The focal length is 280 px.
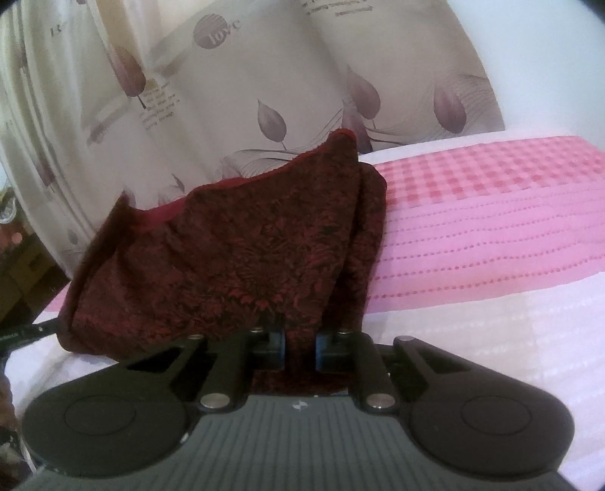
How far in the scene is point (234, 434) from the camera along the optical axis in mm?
46

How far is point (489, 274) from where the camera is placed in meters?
0.164

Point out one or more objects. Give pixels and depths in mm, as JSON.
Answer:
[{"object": "pink-and-white bedspread", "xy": [491, 226], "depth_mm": 199}]

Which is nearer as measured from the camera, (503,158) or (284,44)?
(503,158)

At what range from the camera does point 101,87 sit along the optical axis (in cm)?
51.0

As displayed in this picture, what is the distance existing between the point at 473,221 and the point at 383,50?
0.315m

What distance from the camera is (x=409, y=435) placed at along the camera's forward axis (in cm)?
4.4

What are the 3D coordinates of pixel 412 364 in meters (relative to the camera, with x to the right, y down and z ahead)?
(0.032, 0.031, 0.068)

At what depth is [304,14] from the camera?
0.349 m

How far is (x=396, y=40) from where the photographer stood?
0.330 meters

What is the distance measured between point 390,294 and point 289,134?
41.5 centimetres

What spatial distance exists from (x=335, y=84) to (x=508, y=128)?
1.059ft

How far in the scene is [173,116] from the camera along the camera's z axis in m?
0.530

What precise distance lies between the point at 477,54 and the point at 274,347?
510mm

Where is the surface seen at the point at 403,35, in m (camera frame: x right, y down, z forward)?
(0.168, -0.343, 0.322)

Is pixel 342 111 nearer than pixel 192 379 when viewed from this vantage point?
No

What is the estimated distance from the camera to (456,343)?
0.137m

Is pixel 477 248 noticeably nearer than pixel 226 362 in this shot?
No
